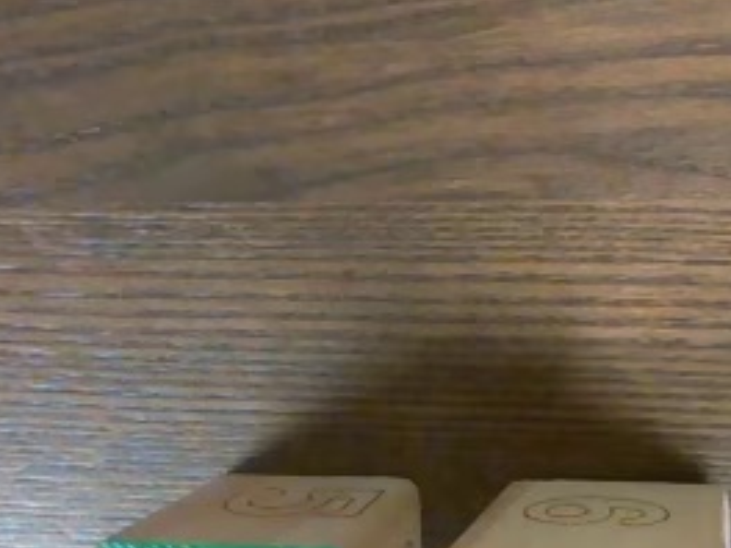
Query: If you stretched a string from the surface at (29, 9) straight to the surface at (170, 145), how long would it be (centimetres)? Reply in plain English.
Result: roughly 3.0 cm
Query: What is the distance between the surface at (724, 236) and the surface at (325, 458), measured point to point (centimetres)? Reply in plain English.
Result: Around 6.5 cm.
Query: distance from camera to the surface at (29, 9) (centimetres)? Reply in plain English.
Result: Close to 14.7 cm.
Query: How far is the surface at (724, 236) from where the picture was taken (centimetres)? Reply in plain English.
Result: The depth is 11.6 cm.
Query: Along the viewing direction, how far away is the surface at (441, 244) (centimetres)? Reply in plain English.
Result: Estimated at 12.8 cm.
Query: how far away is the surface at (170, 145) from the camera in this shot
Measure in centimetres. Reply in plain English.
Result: Looks like 14.0 cm.
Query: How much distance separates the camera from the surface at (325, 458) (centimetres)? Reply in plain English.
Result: Roughly 13.4 cm from the viewpoint.
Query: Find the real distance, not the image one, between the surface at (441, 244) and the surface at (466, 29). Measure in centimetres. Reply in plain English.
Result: Best guess: 3.0 cm.
